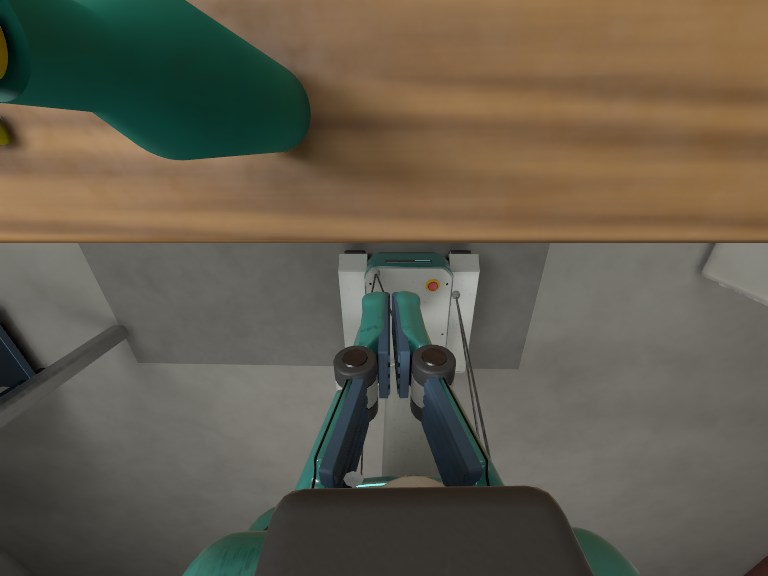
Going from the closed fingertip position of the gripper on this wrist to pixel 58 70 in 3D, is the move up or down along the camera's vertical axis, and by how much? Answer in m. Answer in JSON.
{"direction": "up", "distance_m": 0.073}

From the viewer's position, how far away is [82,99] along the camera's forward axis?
8.3 cm

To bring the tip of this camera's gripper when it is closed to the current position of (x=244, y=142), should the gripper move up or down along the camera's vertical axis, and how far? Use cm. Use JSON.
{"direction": "up", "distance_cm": 9.3}

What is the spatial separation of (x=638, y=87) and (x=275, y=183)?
0.285 metres

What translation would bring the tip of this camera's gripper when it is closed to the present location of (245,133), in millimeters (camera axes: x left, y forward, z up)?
(71, 6, 94)

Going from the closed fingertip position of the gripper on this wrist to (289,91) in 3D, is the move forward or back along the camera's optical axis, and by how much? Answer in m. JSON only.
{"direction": "forward", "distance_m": 0.047}

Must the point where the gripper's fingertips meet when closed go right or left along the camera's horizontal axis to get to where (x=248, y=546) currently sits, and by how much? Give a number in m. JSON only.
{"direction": "left", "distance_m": 0.025}

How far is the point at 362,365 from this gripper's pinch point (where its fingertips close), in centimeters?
4.1

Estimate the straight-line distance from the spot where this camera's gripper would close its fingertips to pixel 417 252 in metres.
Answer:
0.991

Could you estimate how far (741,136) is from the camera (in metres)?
0.221

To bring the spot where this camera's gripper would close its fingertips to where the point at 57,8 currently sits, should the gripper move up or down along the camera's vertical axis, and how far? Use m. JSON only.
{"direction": "up", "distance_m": 0.088}

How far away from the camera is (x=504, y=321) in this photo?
1286 millimetres

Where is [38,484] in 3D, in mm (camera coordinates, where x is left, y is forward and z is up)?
(2411, 2032, -1371)

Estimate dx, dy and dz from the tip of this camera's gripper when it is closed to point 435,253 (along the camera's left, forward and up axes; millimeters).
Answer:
(-186, 935, 146)

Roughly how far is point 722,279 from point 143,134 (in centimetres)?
163.6

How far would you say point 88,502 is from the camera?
2113mm

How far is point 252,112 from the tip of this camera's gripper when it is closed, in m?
0.122

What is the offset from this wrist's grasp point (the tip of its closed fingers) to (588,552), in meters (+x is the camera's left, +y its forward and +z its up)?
(-0.027, -0.092, -0.021)

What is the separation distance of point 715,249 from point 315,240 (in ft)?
5.055

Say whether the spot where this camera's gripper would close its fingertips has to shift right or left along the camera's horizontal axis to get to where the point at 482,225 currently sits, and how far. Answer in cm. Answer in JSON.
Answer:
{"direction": "right", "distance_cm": 8.4}
